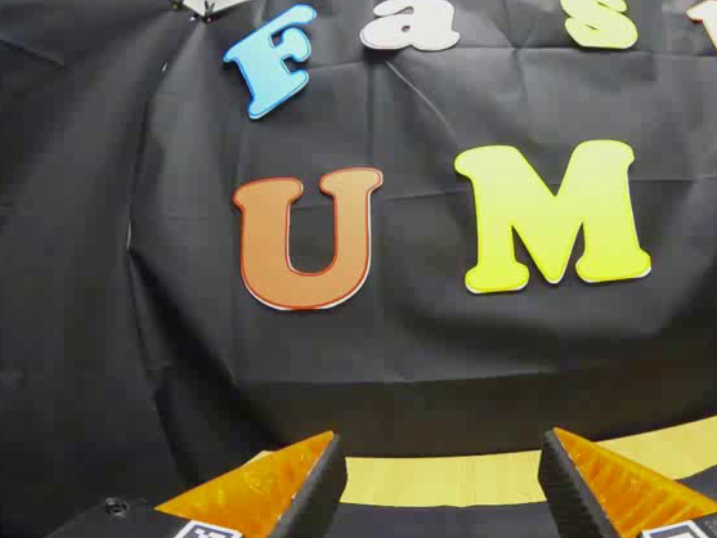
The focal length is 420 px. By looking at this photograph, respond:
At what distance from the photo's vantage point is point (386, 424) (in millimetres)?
610

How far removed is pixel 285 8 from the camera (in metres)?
0.73

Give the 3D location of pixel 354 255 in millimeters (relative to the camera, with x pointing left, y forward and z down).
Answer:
(7, 637, -24)

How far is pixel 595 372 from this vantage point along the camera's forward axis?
1.798ft

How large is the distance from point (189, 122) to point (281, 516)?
826 mm

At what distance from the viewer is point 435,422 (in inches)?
23.39

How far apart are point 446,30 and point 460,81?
0.14 metres

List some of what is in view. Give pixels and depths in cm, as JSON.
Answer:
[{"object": "pale wooden table", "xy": [430, 478], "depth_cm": 49.8}]

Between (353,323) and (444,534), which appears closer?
(444,534)

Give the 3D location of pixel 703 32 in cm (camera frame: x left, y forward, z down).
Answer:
(-70.6, 51.6, -61.7)

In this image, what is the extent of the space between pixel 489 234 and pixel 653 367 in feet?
1.23

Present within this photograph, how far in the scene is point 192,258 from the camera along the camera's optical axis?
0.70 metres

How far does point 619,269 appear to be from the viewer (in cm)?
54.4

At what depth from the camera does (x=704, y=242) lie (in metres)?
0.51

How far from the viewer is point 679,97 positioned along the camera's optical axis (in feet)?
1.76

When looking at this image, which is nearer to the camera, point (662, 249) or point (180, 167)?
point (662, 249)

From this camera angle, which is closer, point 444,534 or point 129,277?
point 444,534

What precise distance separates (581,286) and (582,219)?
120 millimetres
